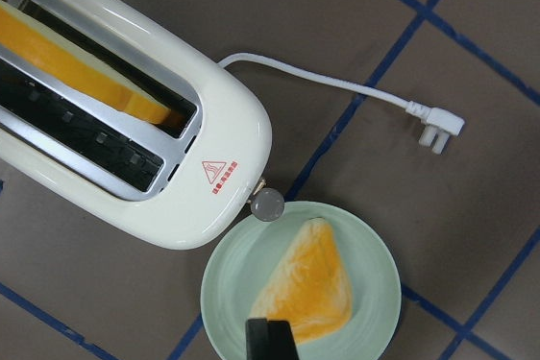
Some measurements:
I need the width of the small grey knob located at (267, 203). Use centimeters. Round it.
2 cm
